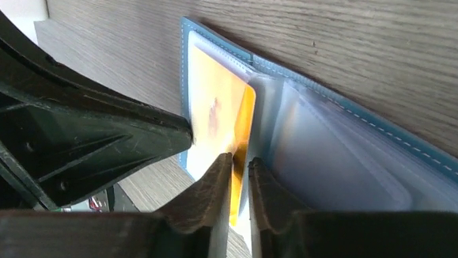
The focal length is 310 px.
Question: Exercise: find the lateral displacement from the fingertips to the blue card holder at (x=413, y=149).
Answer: Right: 0.053 m.

